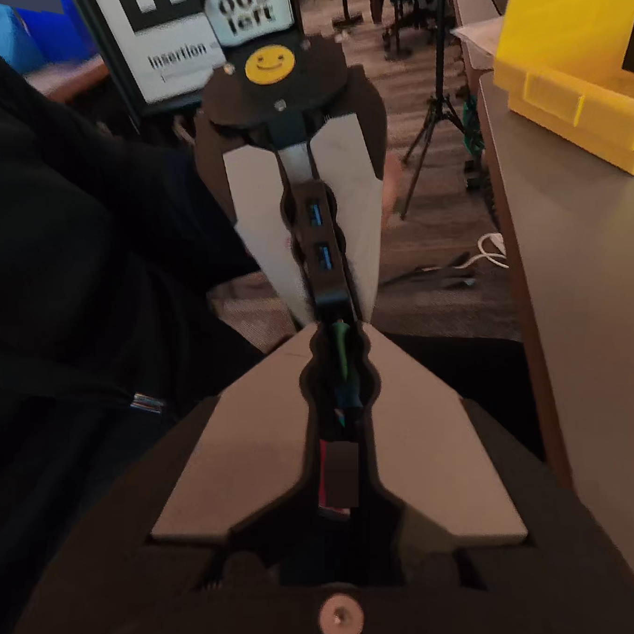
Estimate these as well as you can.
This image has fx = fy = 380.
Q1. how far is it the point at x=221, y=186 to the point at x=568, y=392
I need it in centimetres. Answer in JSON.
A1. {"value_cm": 19.9}

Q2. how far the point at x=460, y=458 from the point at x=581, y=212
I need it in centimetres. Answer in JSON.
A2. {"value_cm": 29.0}

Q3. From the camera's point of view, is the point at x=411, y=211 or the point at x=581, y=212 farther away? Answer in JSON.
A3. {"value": "point at x=411, y=211"}

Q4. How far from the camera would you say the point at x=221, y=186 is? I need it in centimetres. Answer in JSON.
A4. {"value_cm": 18.5}

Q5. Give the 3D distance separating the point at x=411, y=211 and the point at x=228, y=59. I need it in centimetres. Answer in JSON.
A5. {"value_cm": 165.0}

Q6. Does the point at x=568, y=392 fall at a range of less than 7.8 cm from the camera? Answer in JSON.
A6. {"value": false}

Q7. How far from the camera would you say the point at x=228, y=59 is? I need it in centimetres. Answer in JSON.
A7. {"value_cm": 21.5}

